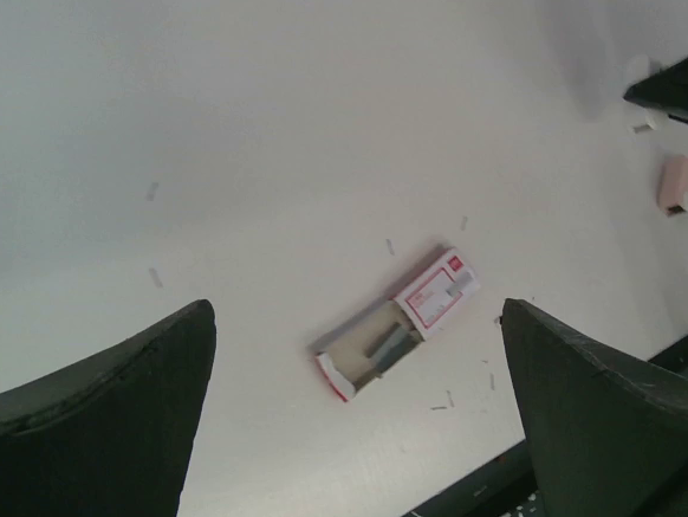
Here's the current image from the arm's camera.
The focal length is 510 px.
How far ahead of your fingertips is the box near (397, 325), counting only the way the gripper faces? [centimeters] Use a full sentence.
Along the tool axis, the box near (397, 325) sits beyond the tool tip by 11.0 centimeters.
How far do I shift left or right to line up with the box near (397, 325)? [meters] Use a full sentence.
The lateral shift required before the jaws line up with the box near (397, 325) is 0.025 meters right.
